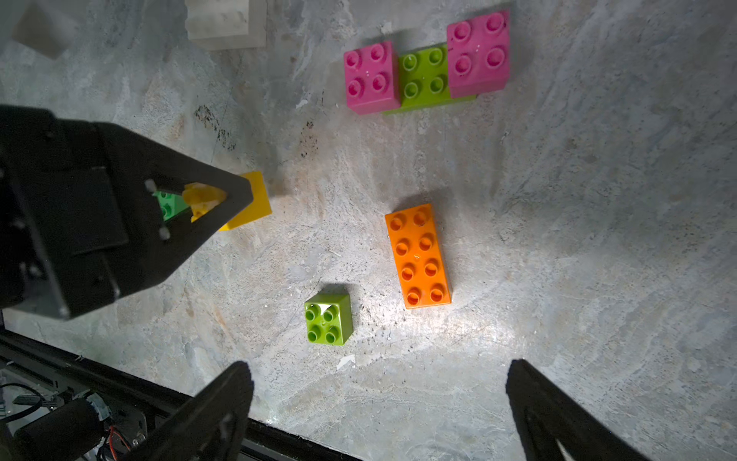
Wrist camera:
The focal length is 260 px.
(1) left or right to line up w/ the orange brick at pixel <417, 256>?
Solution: right
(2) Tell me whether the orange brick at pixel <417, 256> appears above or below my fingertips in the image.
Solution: above
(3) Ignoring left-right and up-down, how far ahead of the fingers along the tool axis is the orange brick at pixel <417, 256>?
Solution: ~8.7 centimetres
